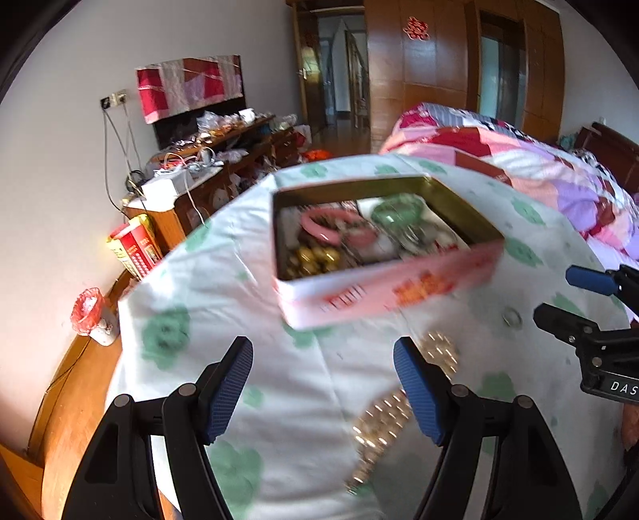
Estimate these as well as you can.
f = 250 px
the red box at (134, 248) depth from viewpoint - 93 cm.
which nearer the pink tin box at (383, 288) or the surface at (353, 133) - The pink tin box at (383, 288).
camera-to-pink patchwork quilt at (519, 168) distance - 53 cm.
